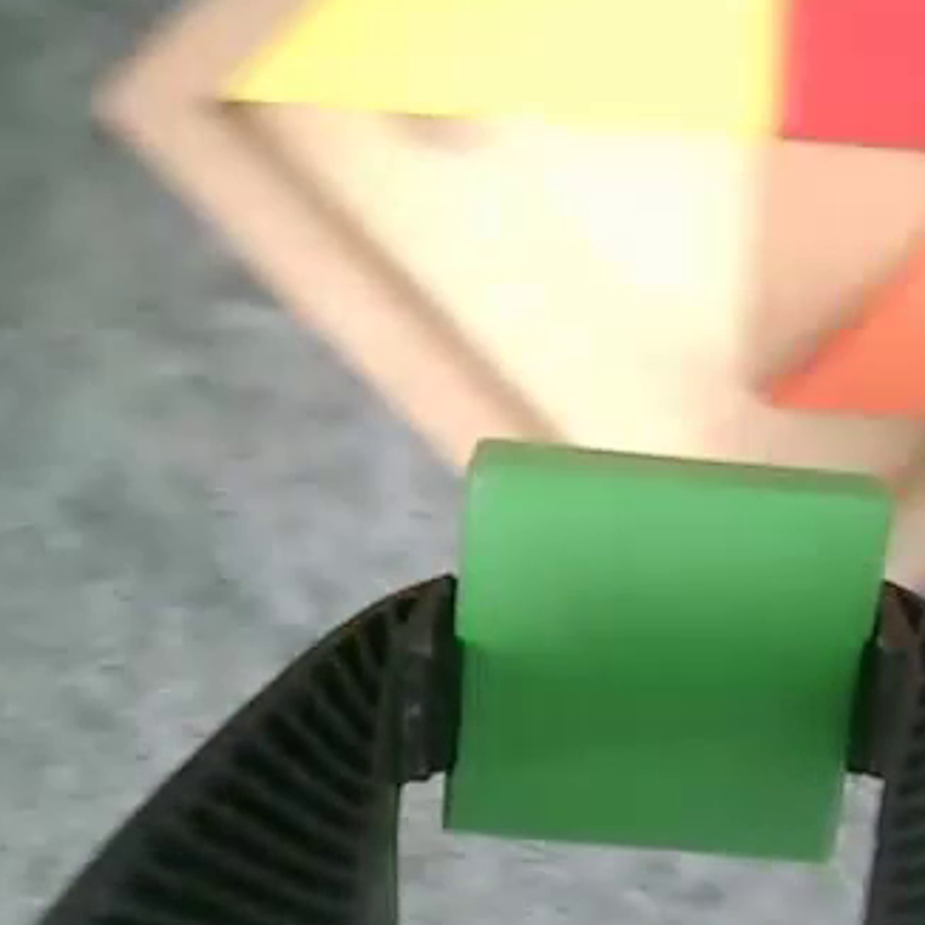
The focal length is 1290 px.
Identify the direction, left or right, in which the green square must move to be horizontally centred in the picture.
=> left
Is the green square too wide to be grasped by fingers that can open only to 1.6 cm? Write 1 for yes and 0 for no.
=> 1
